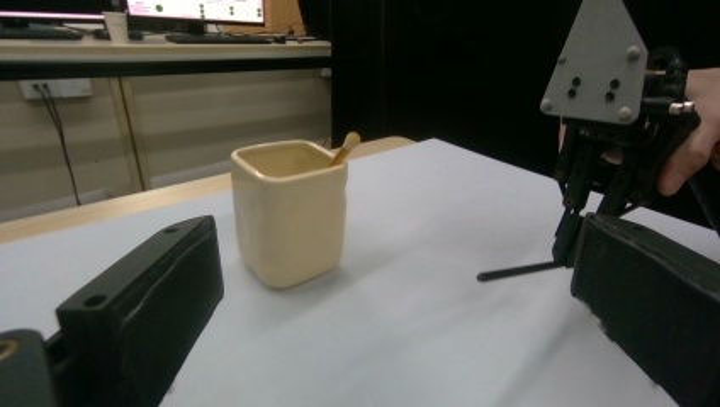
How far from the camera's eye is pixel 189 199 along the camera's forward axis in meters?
0.499

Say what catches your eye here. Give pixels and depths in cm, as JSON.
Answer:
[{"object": "wooden stick", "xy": [345, 148], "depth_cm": 30.5}]

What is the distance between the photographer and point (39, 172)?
1168mm

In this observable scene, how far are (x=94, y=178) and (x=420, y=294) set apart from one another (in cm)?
138.5

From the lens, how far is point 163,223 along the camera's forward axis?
0.410 metres

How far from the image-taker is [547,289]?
35.8 centimetres

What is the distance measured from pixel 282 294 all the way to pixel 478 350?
0.168 meters

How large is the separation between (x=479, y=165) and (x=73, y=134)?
4.210 ft

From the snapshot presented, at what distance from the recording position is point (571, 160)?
273 millimetres

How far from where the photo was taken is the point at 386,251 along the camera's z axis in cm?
39.4

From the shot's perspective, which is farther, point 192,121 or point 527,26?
point 192,121

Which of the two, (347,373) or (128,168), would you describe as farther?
(128,168)

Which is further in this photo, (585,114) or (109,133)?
(109,133)

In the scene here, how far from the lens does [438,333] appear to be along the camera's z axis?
29.7 centimetres

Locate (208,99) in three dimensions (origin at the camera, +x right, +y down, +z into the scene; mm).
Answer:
(-619, -423, 1487)

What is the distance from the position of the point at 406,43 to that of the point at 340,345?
1361 millimetres

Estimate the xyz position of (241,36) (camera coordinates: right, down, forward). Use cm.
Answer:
(-54.2, -76.4, 167.3)

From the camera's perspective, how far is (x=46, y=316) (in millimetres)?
281
